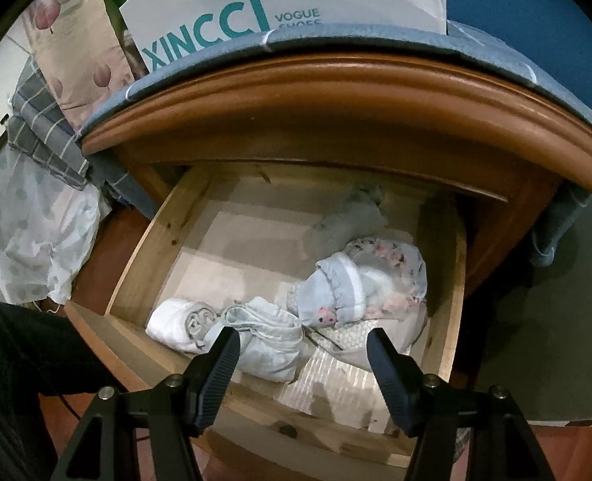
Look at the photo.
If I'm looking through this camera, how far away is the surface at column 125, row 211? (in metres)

0.924 m

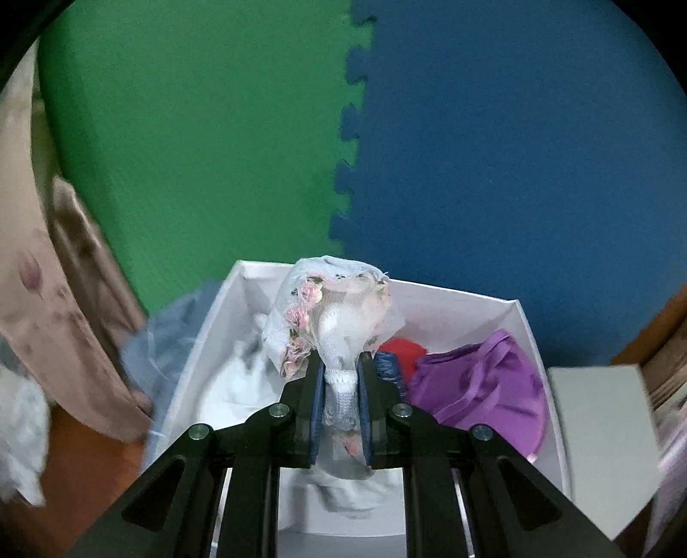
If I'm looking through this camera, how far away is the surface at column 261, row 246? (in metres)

0.393 m

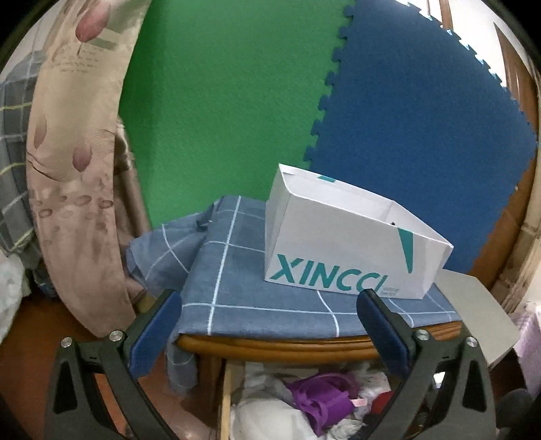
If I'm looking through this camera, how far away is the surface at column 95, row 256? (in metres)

0.397 m

